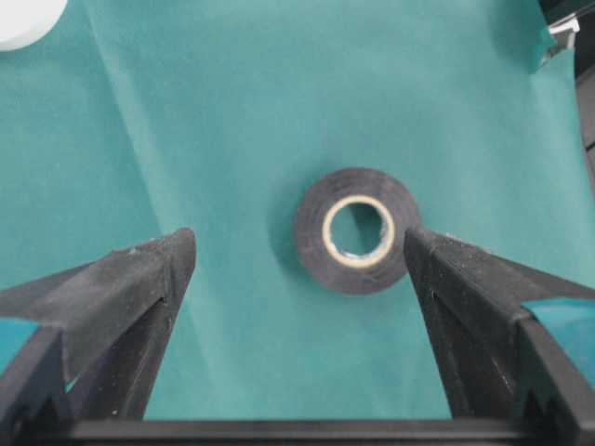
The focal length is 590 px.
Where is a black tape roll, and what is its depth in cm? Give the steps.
Location: (348, 273)
Endpoints: (337, 290), (372, 169)
Apparent size = sqrt((372 - 337)^2 + (290 - 169)^2) = 126 px
Actual size: about 6.5 cm
Distance from the camera = focal length * actual size / apparent size = 590 * 6.5 / 126 = 30.4 cm
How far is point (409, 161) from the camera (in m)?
0.321
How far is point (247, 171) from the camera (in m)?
0.320
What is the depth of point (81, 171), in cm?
31.8
